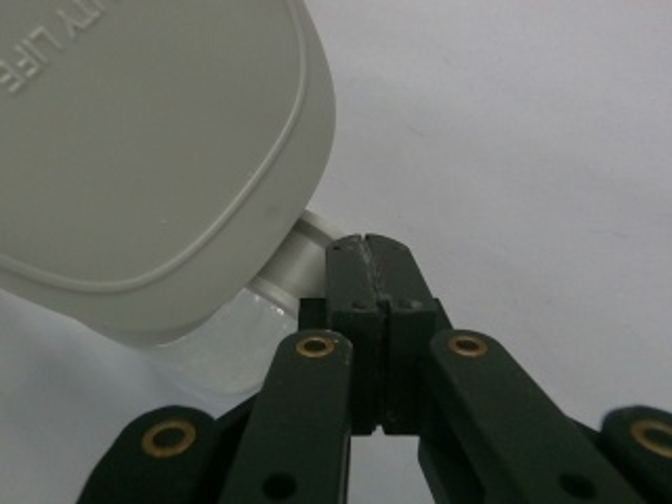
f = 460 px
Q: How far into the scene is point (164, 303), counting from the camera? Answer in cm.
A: Roughly 10.3 cm from the viewpoint.
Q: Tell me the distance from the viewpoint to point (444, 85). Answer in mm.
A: It's roughly 246 mm from the lens.
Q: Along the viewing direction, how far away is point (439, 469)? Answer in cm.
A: It's 7.0 cm away.
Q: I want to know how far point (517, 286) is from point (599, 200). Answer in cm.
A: Around 5.7 cm, point to point.
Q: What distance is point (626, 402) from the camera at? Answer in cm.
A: Looks like 16.0 cm.
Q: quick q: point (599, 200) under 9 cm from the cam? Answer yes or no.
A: no
